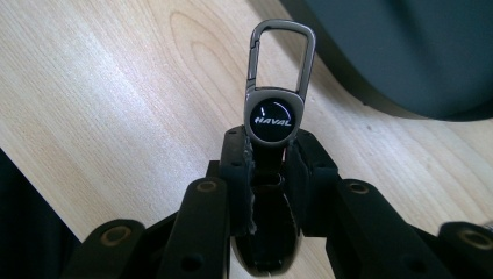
Along the viewing direction, how far away is the grey metal carabiner keychain? Answer in inches. A rough figure will do. Answer in JSON.
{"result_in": 3}
Would a 1.4 in slot accommodate the grey metal carabiner keychain widthwise? Answer in JSON.
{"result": true}
